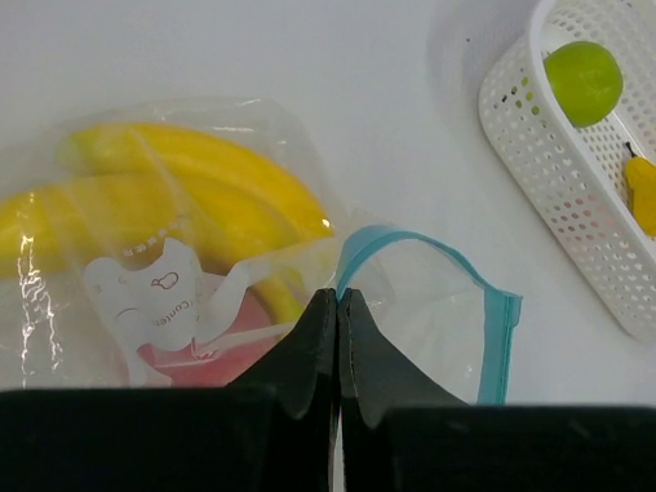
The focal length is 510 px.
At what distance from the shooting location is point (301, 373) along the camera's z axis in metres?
0.09

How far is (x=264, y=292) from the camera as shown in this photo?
27.1cm

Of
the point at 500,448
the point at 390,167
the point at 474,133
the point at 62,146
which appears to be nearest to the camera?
the point at 500,448

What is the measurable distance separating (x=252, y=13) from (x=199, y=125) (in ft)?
0.33

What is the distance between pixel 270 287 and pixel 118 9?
0.20 metres

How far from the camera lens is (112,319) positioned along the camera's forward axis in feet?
0.81

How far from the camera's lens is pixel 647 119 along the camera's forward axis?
0.53m

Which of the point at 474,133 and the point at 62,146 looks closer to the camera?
the point at 62,146

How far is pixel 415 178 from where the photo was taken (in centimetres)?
38.8

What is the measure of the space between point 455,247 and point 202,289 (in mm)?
211

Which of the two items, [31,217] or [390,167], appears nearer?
[31,217]

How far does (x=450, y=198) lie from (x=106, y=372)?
0.902ft

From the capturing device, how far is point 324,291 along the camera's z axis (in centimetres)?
14.4

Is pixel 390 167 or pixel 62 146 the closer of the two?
pixel 62 146

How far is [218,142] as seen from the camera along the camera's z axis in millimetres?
282

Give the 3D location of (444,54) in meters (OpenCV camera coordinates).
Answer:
(0.102, -0.167, 0.436)

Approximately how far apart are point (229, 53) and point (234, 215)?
0.425 feet

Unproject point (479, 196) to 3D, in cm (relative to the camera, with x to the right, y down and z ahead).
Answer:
(12.6, -4.1, 41.7)

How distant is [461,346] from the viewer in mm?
373

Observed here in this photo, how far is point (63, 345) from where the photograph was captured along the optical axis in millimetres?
246

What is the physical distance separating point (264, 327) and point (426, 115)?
0.23m

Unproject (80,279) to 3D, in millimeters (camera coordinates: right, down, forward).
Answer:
(-122, 17, 250)

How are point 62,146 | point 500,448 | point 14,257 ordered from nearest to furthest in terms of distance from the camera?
1. point 500,448
2. point 14,257
3. point 62,146
